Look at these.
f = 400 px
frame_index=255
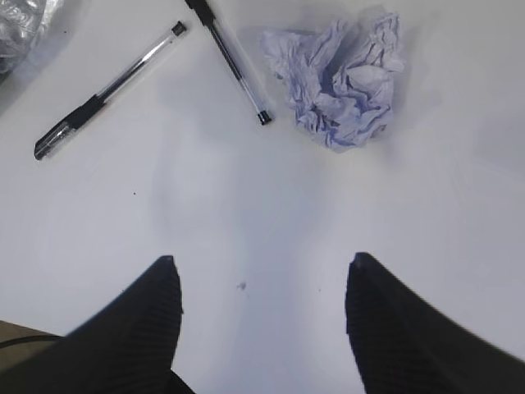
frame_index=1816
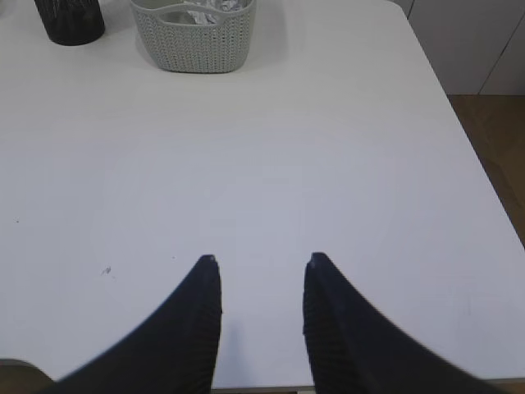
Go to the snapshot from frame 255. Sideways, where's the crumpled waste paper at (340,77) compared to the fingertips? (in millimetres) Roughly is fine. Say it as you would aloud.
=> Fifty-five millimetres to the right.
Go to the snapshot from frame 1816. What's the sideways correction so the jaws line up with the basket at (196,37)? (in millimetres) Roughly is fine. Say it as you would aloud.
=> Sixty-nine millimetres to the left.
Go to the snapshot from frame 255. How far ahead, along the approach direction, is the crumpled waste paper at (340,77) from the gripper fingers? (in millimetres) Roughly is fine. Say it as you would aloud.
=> One hundred sixty-one millimetres.
